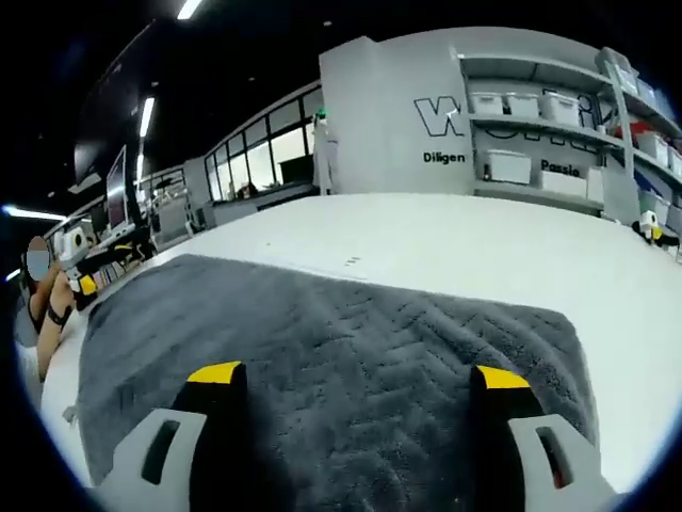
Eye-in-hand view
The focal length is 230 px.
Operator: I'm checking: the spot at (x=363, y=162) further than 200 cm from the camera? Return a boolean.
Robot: true
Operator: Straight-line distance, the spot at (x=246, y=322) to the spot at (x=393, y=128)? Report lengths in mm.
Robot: about 2592 mm
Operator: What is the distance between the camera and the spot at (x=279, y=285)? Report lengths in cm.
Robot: about 24.0 cm
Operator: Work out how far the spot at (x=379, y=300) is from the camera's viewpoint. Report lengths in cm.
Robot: about 19.6 cm
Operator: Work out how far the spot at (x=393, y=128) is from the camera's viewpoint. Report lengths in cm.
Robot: about 215.3 cm
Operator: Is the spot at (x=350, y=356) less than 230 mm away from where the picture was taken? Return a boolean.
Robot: true
